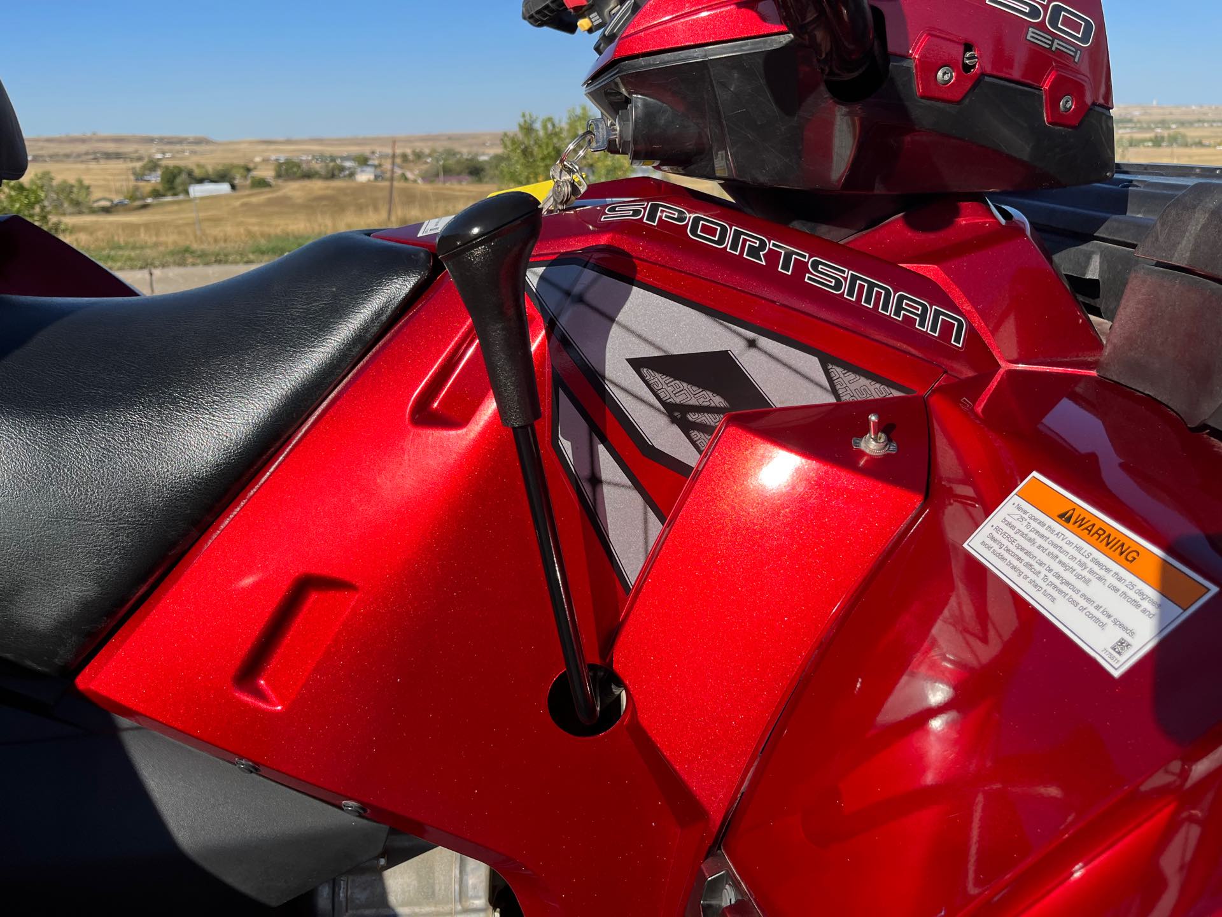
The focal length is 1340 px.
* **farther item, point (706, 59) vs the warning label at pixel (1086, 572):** point (706, 59)
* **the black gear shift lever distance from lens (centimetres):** 63.0
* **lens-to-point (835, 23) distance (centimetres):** 62.5
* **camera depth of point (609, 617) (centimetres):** 71.2
